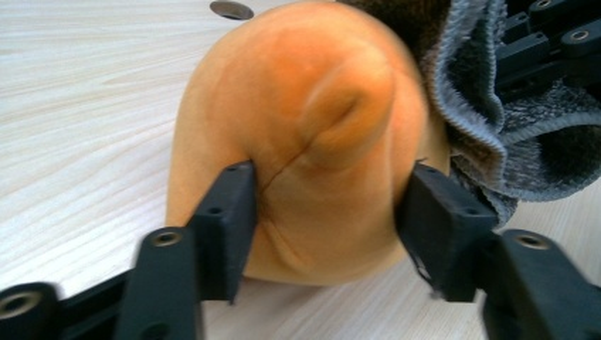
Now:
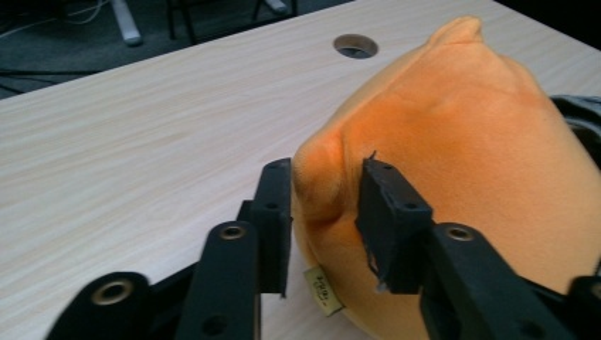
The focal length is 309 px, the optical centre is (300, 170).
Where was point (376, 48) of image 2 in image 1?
[252, 15]
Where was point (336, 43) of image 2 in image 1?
[214, 6]
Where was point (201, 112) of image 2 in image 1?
[44, 36]
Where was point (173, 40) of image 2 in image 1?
hidden
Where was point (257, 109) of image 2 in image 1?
[113, 42]
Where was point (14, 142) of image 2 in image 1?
out of view
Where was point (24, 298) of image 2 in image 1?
out of view
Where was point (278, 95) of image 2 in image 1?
[141, 34]
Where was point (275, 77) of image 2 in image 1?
[142, 20]
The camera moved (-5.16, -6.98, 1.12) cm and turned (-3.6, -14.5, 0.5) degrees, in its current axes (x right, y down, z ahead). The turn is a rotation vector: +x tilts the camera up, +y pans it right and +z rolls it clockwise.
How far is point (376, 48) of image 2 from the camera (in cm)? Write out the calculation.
In image 1: (252, 15)
Lens distortion: small
Corrected for the turn = (252, 15) rotated by (3.6, 14.5, -0.5) degrees = (329, -9)
Shift in y = -9 - 48 = -57 px
Pixels from centre = -9 - 170 = -179 px
Depth = (focal length * move down - pixels from centre * move ahead) / shift = (309 * (-6.98) - (-179) * 1.12) / (-57) = (-2156.82 - (-200.48)) / (-57) = -1956.34 / (-57) = 34.3 cm
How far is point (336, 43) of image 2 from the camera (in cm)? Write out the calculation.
In image 1: (214, 6)
Lens distortion: small
Corrected for the turn = (214, 6) rotated by (3.6, 14.5, -0.5) degrees = (291, -13)
Shift in y = -13 - 43 = -56 px
Pixels from centre = -13 - 170 = -183 px
Depth = (focal length * move down - pixels from centre * move ahead) / shift = (309 * (-6.98) - (-183) * 1.12) / (-56) = (-2156.82 - (-204.96)) / (-56) = -1951.86 / (-56) = 34.9 cm
